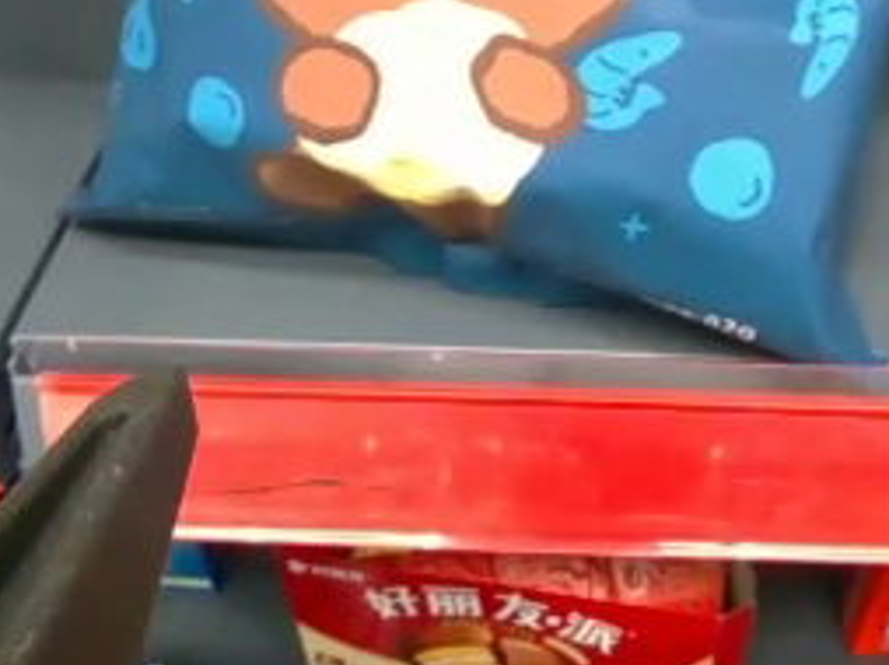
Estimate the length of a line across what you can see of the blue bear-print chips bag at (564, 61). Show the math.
True size ≈ 15.5 cm
Endpoints: (122, 24), (875, 88)
Size in pixels = √((875 − 122)² + (88 − 24)²) = 756 px
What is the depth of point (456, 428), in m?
0.251
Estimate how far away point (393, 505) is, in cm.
25.8
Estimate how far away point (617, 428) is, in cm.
25.1
